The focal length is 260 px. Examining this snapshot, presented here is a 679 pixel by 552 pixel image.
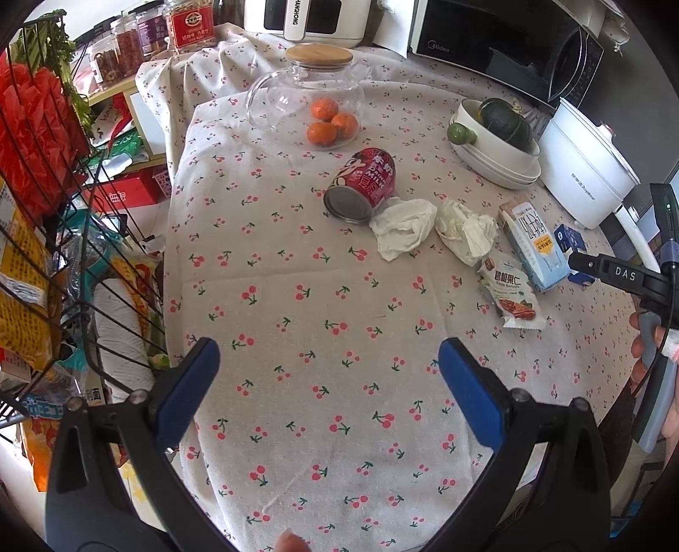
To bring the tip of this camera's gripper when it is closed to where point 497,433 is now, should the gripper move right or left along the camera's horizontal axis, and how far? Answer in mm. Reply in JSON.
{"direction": "right", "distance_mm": 51}

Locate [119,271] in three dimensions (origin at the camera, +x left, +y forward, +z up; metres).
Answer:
(0.205, 0.197, -0.005)

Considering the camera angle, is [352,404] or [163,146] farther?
[163,146]

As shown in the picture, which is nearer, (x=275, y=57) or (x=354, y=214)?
(x=354, y=214)

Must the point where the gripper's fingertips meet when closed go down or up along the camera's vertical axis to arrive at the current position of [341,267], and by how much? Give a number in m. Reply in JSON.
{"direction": "up", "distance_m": 0.034}

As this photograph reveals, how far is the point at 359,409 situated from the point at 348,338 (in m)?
0.059

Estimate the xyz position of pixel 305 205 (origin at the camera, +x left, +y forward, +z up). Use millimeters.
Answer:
(24, 269, 65)

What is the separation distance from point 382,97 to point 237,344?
1.444 feet

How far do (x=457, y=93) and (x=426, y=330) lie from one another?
44.8cm

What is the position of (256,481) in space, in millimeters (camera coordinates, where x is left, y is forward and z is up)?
(53, 141, -160)

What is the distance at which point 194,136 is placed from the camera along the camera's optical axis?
0.318m

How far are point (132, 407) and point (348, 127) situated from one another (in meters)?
0.366

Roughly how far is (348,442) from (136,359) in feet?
0.623

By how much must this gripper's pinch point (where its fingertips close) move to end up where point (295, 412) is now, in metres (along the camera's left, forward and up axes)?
(0.025, 0.043, -0.074)

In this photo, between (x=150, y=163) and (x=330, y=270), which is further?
(x=150, y=163)

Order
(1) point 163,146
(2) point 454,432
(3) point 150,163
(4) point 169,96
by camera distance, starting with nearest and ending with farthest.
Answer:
(2) point 454,432 < (4) point 169,96 < (1) point 163,146 < (3) point 150,163

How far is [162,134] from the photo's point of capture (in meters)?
0.414

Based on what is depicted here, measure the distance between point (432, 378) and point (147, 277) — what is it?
0.317 m

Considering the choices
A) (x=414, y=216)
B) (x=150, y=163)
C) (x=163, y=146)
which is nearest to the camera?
(x=414, y=216)

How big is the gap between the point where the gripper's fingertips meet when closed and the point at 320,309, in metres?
0.086

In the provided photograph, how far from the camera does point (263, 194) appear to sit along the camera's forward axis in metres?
0.271

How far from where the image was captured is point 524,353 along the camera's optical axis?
20.6 cm

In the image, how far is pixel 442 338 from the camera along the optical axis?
0.212 m

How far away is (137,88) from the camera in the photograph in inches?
11.97

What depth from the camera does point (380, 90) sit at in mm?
369

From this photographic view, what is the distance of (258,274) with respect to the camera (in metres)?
0.226

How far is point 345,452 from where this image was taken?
0.160 m
